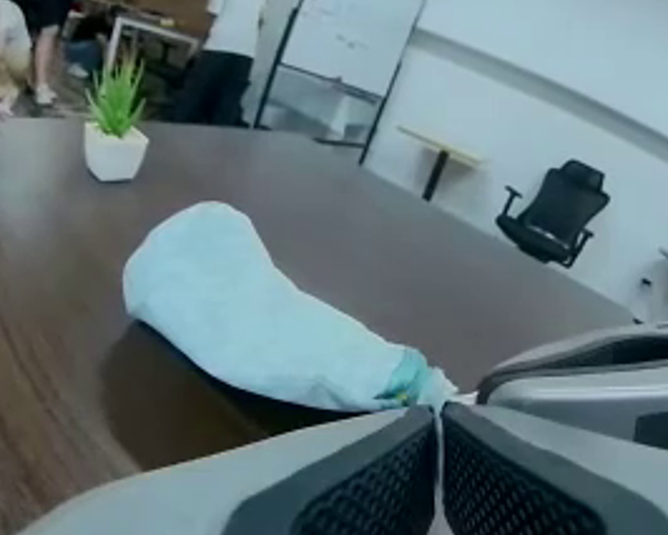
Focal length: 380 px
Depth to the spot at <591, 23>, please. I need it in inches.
75.7 in
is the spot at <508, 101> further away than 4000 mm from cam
No
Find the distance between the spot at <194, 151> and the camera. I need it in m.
0.527 m
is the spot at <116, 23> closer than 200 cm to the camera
No
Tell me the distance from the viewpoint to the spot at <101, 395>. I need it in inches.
7.5 in
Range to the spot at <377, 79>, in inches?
104.3 in
